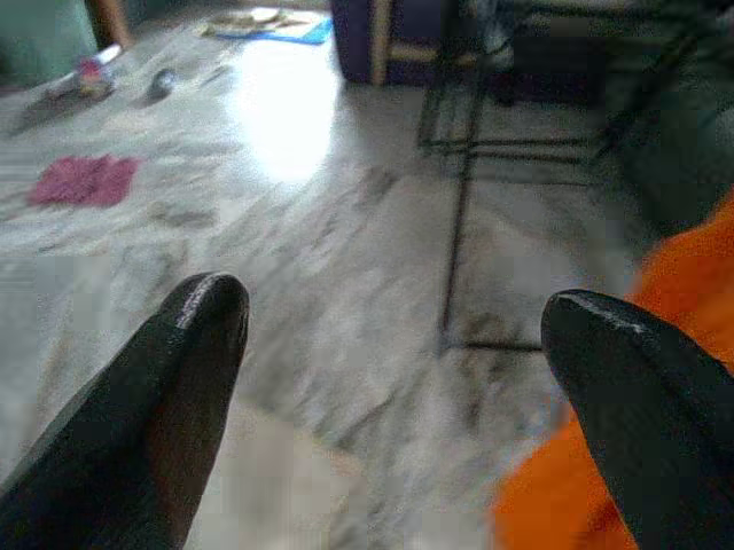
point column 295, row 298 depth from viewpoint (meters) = 1.008
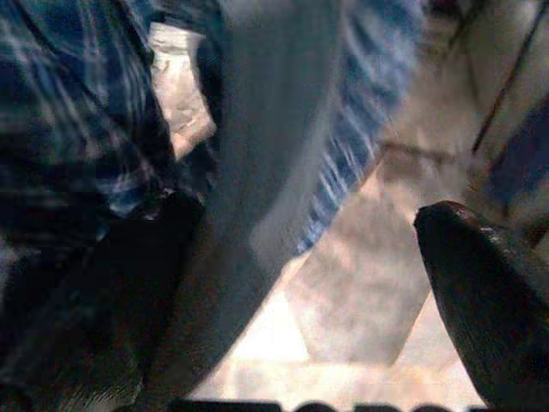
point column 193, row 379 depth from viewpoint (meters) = 0.079
